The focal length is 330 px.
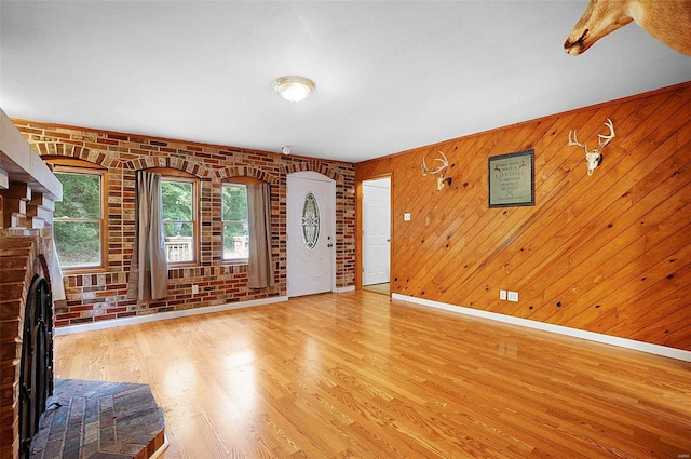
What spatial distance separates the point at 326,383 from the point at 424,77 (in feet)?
8.23

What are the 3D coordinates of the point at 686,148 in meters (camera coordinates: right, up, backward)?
(2.95, 0.70, -2.88)

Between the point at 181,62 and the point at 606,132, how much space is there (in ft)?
12.8

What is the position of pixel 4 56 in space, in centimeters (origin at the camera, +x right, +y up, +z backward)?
(-236, 120, -231)

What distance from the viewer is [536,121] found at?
12.5 feet

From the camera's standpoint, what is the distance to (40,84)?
2770 millimetres

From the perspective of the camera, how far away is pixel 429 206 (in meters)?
5.01

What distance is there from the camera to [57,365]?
2.89 metres

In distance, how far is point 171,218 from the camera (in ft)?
14.9

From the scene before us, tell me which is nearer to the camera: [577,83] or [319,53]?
[319,53]

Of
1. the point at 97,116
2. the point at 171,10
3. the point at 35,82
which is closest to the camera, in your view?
the point at 171,10

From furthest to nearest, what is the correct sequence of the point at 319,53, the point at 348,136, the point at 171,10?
the point at 348,136
the point at 319,53
the point at 171,10

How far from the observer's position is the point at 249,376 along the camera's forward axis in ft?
8.67

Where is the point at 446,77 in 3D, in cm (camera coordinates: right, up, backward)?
(81, 122, -266)

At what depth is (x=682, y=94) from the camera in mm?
2889

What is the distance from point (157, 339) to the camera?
3576mm

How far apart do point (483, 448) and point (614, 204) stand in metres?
2.81

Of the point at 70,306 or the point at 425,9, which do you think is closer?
the point at 425,9

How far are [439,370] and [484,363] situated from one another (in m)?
0.45

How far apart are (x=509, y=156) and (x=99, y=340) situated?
510 centimetres

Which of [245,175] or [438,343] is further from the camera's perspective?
[245,175]

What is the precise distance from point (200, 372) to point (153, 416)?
879 mm

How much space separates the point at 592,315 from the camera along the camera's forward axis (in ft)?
11.2
